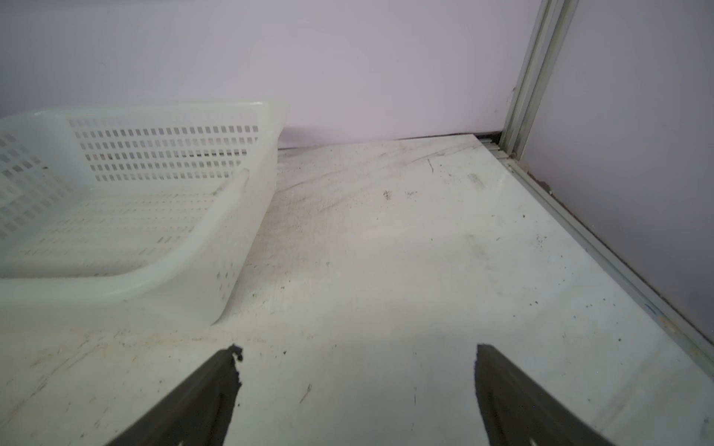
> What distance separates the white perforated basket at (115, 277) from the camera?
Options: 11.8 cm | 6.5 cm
11.8 cm
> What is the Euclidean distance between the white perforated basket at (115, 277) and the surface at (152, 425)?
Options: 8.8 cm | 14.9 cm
8.8 cm
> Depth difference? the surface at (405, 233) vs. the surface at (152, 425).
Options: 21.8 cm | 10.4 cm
21.8 cm
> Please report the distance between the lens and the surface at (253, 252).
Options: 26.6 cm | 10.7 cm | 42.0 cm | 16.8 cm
26.6 cm
